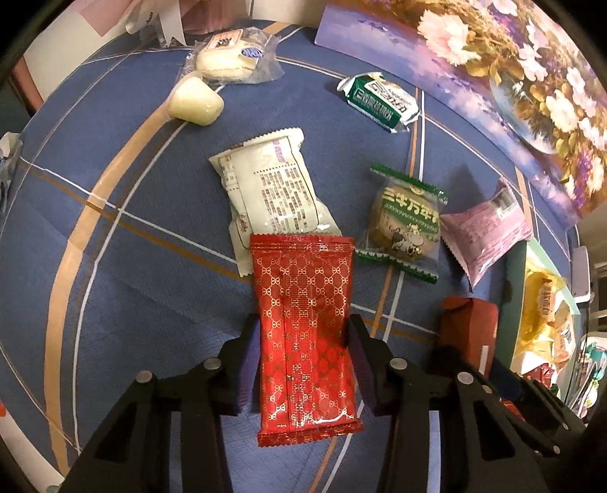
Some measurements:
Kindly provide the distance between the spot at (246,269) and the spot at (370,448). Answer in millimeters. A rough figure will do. 149
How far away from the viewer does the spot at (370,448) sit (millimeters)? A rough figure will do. 117
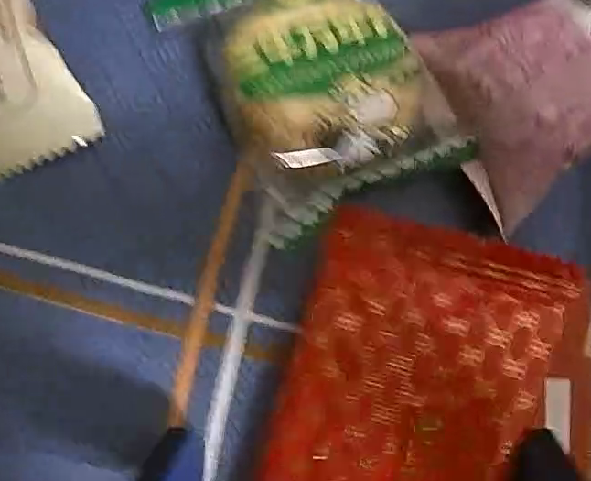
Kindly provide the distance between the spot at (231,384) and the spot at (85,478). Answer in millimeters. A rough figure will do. 42
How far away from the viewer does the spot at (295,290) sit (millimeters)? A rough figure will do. 139
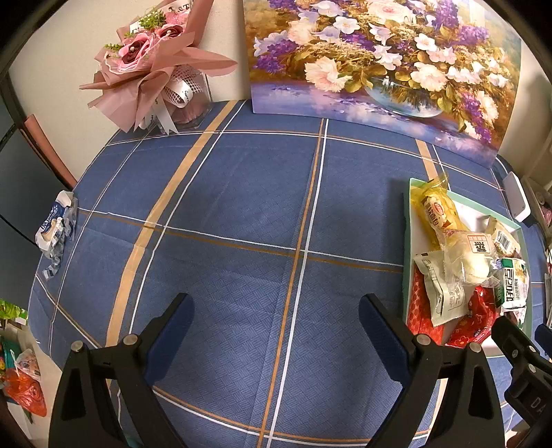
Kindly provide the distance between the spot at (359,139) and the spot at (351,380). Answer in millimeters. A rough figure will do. 376
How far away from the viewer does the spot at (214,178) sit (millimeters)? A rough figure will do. 317
